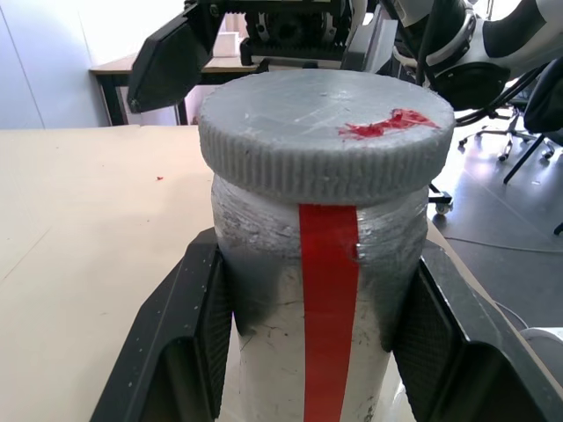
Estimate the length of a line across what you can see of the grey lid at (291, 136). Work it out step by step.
True span: about 4.4 cm
Edges: (201, 136), (451, 136)
Span in pixels = 451 - 201 = 250 px
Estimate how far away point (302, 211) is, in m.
0.057
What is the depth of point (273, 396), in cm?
8.3
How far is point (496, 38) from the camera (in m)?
0.299
